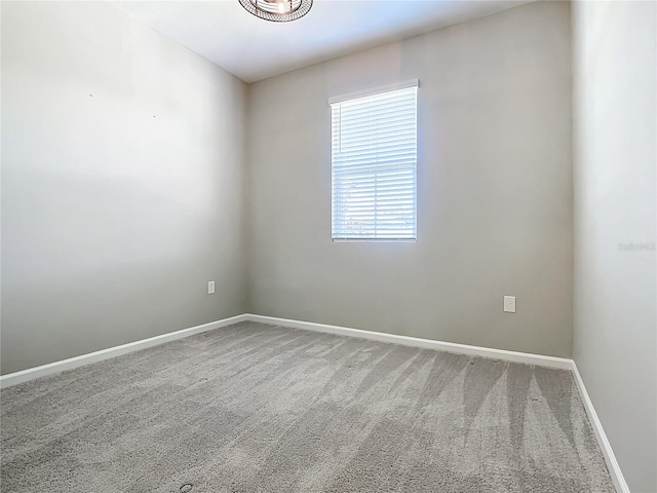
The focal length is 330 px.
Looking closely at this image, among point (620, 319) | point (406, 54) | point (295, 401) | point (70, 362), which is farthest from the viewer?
point (406, 54)

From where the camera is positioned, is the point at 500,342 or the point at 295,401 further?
the point at 500,342

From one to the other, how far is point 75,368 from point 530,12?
13.2 feet

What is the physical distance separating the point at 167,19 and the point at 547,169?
3.06m

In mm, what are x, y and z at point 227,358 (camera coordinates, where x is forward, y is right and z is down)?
(2436, -752, 836)

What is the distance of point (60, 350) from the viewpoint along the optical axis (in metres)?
2.19

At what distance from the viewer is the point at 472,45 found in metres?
2.51

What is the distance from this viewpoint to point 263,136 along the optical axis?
3.54 metres

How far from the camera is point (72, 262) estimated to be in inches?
88.3

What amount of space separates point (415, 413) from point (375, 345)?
1.09 m

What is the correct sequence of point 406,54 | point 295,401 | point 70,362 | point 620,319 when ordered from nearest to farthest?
1. point 620,319
2. point 295,401
3. point 70,362
4. point 406,54

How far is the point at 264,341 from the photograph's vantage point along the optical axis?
113 inches

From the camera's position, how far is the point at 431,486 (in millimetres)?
1151

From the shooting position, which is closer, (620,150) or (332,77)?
(620,150)

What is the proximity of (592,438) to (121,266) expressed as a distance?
3029 mm

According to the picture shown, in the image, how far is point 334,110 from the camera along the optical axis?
10.2 feet

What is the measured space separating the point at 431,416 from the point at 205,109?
317cm

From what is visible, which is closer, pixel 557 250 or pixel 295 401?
pixel 295 401

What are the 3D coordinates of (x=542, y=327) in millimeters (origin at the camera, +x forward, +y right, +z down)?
(2295, 1500, 565)

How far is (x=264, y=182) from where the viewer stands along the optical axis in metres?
3.54

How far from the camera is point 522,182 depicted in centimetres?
235

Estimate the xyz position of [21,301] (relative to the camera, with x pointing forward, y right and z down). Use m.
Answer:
(2.01, -1.88, 0.34)

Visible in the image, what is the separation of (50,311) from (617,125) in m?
3.17
